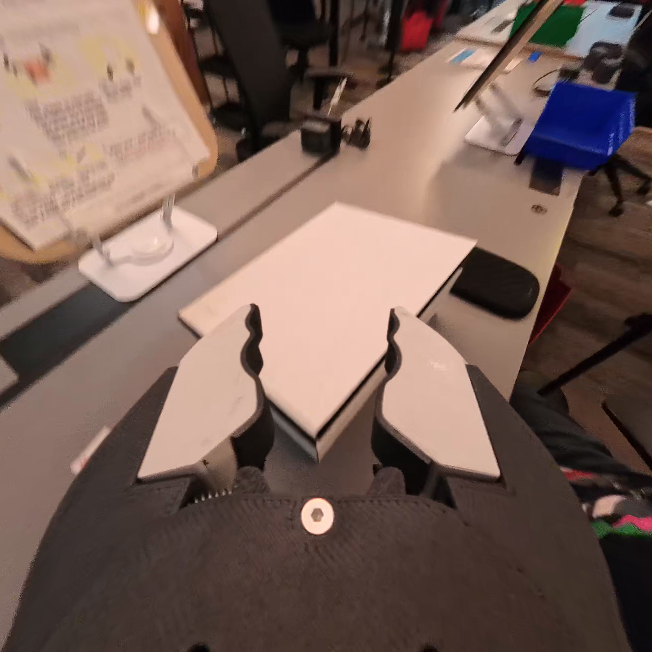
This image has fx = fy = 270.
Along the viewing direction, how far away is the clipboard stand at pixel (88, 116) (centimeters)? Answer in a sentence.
Seen from the camera, the clipboard stand at pixel (88, 116) lies at a depth of 34.5 cm.
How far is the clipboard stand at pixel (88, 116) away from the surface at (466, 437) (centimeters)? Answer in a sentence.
The distance of the clipboard stand at pixel (88, 116) from the surface at (466, 437) is about 52.4 cm.
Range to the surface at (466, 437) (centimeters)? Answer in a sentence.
The surface at (466, 437) appears at a camera distance of 6.8 cm.
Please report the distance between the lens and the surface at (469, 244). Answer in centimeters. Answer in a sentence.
In this image, the depth of the surface at (469, 244) is roughly 33.8 cm.
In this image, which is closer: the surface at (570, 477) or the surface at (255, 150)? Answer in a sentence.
For the surface at (570, 477) versus the surface at (255, 150), closer to the camera is the surface at (570, 477).
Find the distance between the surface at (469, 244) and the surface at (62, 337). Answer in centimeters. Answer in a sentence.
The segment joining the surface at (469, 244) and the surface at (62, 337) has a length of 61.6 cm.
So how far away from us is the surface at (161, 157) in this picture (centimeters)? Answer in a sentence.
From where the picture was taken, the surface at (161, 157) is about 41.2 cm away.
